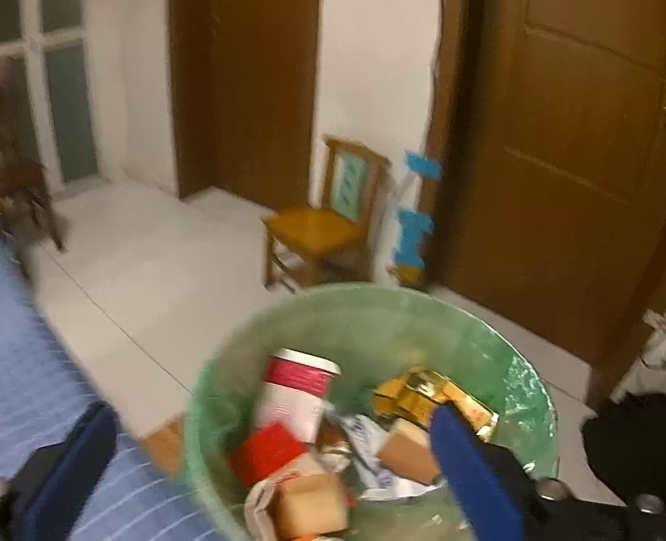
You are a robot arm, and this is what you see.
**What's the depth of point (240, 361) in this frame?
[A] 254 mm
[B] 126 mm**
[A]

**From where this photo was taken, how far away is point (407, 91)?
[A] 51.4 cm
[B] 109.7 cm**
[B]

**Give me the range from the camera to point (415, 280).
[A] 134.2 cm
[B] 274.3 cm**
[A]

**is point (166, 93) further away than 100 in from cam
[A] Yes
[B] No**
[B]

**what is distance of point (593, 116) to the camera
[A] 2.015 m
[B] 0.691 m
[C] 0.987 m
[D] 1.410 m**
[C]

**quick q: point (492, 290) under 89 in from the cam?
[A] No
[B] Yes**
[B]

